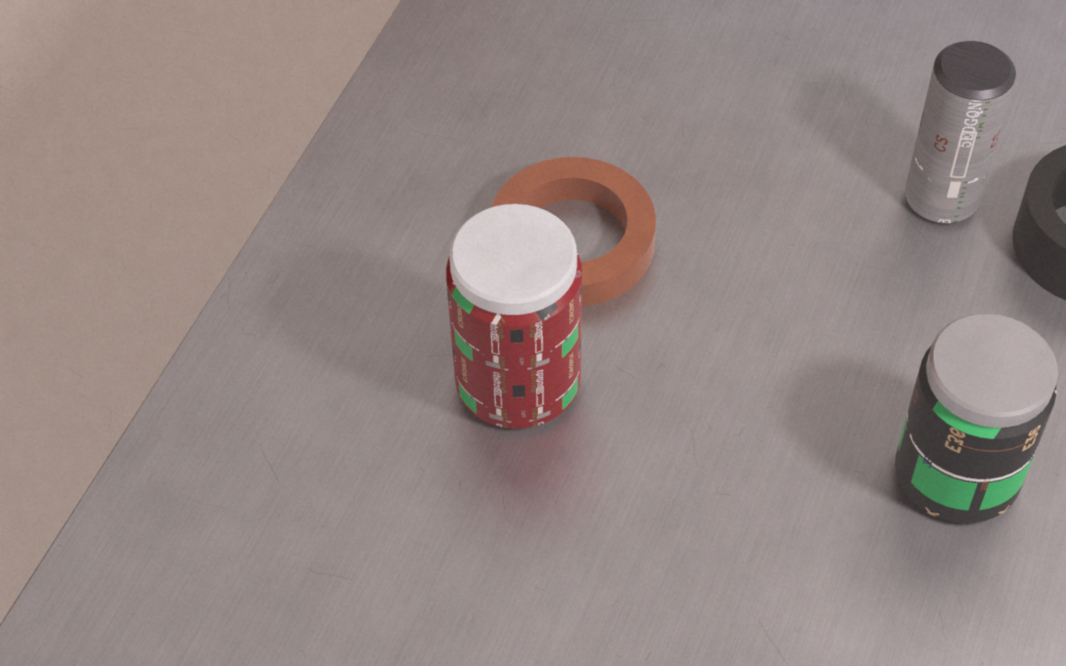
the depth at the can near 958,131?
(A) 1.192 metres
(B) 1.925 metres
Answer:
(A) 1.192 metres
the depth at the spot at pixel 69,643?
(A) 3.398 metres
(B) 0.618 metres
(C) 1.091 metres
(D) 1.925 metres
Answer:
(C) 1.091 metres
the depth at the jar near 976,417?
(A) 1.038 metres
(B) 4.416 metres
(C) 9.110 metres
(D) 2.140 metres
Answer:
(A) 1.038 metres
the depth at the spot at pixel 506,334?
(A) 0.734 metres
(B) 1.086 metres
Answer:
(B) 1.086 metres
